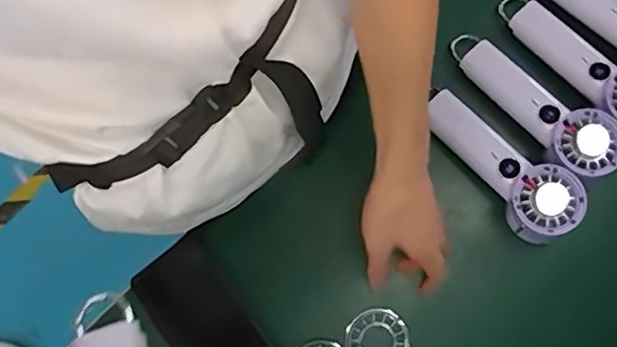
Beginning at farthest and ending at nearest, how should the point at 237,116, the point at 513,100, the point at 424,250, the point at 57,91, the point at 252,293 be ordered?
the point at 252,293, the point at 513,100, the point at 424,250, the point at 237,116, the point at 57,91

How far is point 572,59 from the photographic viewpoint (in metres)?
0.544

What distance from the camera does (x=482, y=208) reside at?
58.8cm

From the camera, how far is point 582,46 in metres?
0.545

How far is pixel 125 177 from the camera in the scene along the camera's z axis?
392mm

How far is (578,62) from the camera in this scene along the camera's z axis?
1.778 feet

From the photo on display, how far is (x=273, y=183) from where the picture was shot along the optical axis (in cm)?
81.8

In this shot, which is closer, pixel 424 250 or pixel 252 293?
pixel 424 250

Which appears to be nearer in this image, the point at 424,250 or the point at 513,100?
the point at 424,250

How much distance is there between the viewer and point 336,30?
1.371 feet

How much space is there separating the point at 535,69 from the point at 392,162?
23.2 centimetres

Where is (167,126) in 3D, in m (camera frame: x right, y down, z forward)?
(-0.084, -0.029, 0.361)

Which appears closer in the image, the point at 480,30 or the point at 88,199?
the point at 88,199

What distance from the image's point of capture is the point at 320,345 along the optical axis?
22.16 inches

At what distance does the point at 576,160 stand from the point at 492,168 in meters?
0.075

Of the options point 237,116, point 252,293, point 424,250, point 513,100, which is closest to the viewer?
point 237,116

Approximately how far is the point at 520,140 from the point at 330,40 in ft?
0.785

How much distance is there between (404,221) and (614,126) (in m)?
0.225

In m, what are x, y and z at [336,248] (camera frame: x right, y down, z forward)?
(0.039, 0.100, 0.795)

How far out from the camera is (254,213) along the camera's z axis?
81.1 centimetres

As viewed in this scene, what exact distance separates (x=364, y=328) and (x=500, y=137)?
221mm

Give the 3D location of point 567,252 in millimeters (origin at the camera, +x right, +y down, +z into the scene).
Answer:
(281, 87, 623)

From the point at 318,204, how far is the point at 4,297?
406 mm
